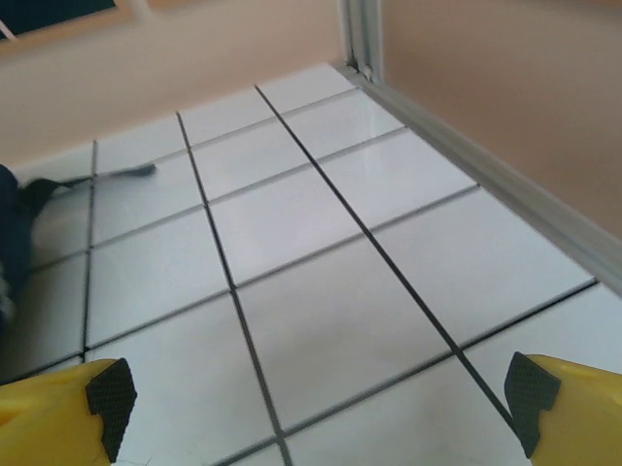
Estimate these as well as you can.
Query: Looking at this photo, what's the depth of the spot at (x=111, y=422)? A rough figure will do.
Result: Close to 9cm.
Query: Of the two, the spot at (x=258, y=128) and the spot at (x=270, y=323), which one is farther back?
Result: The spot at (x=258, y=128), by depth.
Query: Check whether the distance from the camera to the spot at (x=79, y=73) is below 30cm. Write 1 for yes and 0 for no.
Result: 0
Query: How much deeper does the spot at (x=294, y=72) sit in the image than the spot at (x=81, y=164)? A rough figure will do.
Result: Depth difference is 7cm.
Query: Camera distance of the spot at (x=164, y=37)? A rough figure will do.
Result: The depth is 43cm.
Query: how far between the spot at (x=270, y=323) and the spot at (x=294, y=72)
A rough figure will do.
Result: Around 36cm.
